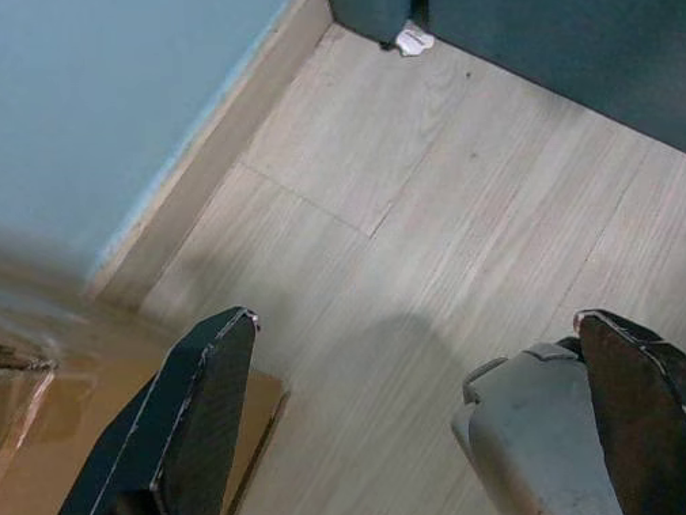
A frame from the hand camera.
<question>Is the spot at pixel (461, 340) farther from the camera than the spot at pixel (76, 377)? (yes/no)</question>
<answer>Yes</answer>
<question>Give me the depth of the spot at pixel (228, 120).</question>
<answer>I'd estimate 57.7 centimetres.</answer>
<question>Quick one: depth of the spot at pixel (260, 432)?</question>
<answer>Approximately 51.5 centimetres.</answer>
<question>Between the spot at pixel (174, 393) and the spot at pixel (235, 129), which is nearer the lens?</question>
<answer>The spot at pixel (174, 393) is nearer the lens.</answer>
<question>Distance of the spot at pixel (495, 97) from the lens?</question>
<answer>Roughly 60.5 centimetres.</answer>
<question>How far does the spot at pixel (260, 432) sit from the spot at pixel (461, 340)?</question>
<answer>Roughly 20.8 centimetres in a straight line.</answer>
